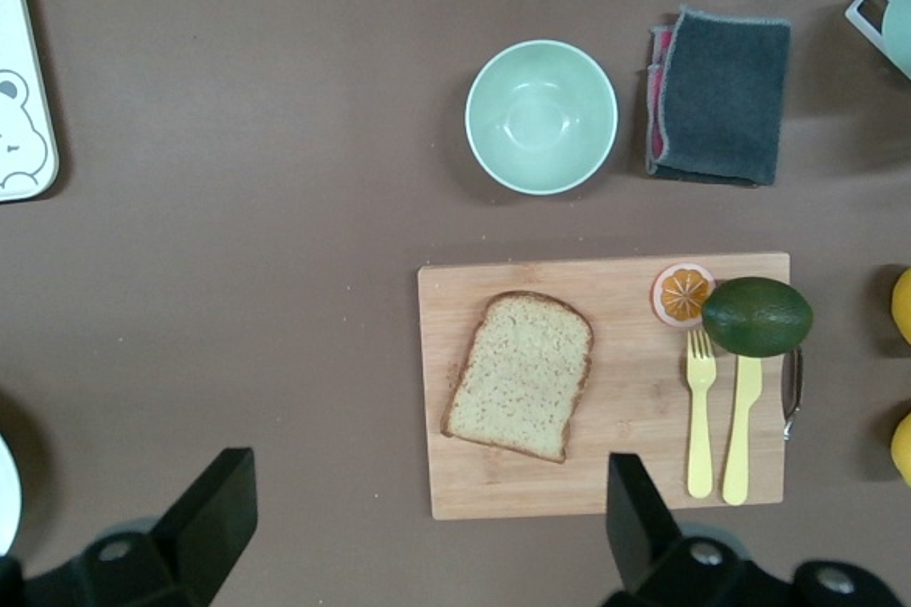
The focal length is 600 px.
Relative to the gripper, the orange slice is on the right.
